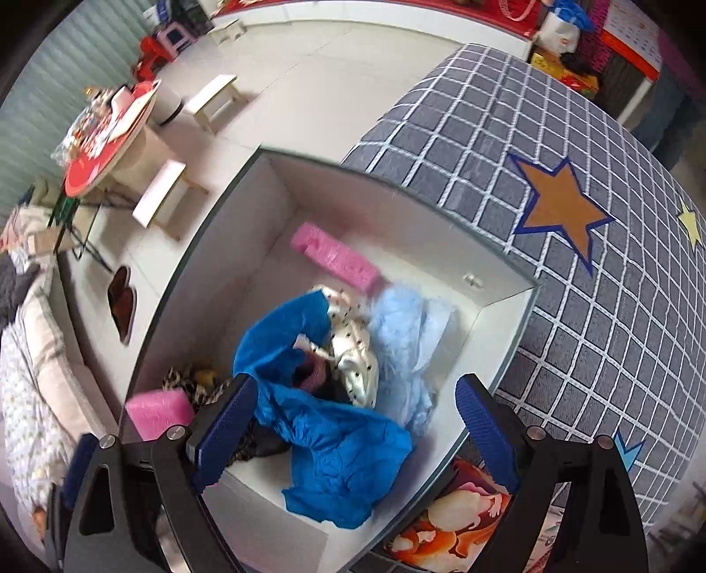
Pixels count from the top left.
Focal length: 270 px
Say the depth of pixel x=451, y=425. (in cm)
roughly 14.6 centimeters
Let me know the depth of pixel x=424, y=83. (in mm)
roughly 274 millimeters
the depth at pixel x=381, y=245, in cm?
roughly 23.2 centimeters
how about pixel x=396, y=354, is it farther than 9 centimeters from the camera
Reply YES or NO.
YES
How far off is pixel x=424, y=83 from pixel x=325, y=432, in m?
roughly 0.412 meters
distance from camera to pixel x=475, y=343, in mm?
roughly 197 millimeters
